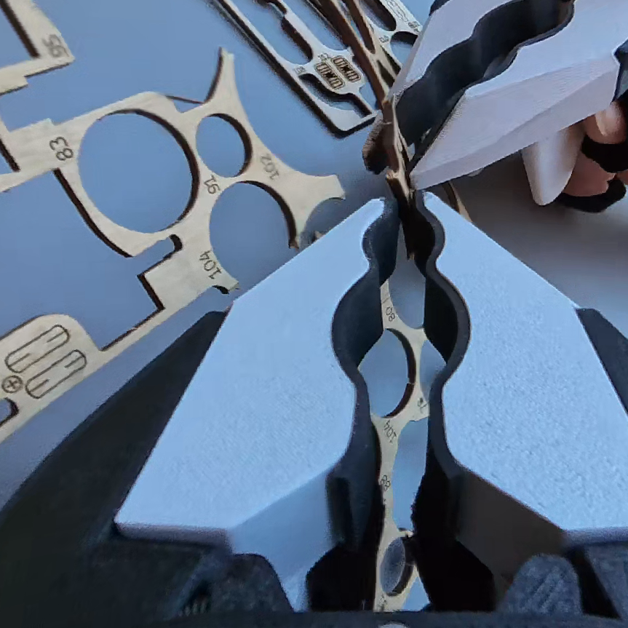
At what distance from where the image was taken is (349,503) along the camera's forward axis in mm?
76

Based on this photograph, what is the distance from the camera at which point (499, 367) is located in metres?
0.083

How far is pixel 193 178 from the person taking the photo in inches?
7.50

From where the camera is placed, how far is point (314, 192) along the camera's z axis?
20.6 centimetres

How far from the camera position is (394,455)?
0.174 meters

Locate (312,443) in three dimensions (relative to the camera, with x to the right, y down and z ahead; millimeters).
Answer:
(1, 16, 77)

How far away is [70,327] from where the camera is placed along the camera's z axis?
159mm

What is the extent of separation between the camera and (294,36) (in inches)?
9.24

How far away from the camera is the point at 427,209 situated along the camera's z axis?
0.121 meters

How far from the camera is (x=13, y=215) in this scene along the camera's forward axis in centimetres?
16.6
